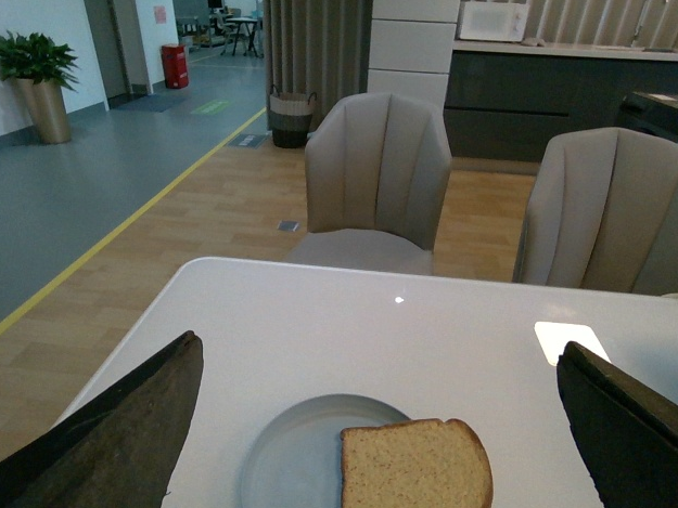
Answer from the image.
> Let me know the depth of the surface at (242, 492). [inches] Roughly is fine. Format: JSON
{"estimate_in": 16}
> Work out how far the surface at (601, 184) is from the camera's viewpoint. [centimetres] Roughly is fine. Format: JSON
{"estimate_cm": 109}
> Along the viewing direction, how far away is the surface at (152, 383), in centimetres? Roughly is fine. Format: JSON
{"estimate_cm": 8}
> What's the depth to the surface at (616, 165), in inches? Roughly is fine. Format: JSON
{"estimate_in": 42}
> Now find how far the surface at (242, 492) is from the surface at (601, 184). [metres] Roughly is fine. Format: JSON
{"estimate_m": 1.09}
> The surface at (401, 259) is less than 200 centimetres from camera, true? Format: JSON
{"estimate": true}
